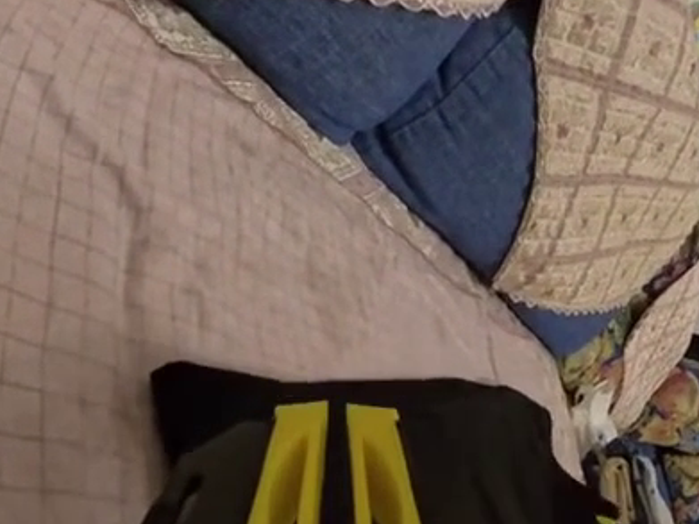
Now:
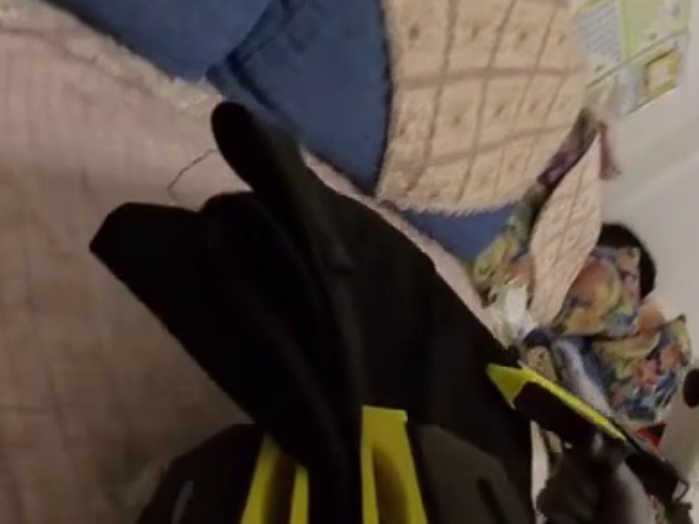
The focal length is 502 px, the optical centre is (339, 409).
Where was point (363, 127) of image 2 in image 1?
[496, 217]
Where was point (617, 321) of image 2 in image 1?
[693, 436]
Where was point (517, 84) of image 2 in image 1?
[646, 193]
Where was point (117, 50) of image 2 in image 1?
[273, 99]
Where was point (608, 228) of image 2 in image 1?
[698, 340]
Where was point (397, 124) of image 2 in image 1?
[530, 219]
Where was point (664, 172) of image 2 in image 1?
out of view
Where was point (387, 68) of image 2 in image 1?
[531, 163]
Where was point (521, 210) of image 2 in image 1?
[622, 315]
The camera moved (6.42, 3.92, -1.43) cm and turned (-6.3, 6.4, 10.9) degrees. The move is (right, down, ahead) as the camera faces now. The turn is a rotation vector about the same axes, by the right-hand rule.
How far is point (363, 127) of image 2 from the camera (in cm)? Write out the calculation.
Match in image 1: (496, 217)
Lens distortion: too large to triangulate
Depth by eye ≈ 80.2 cm
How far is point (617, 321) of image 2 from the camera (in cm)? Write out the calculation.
Match in image 1: (693, 436)
Lens distortion: too large to triangulate
Depth by eye ≈ 247.5 cm
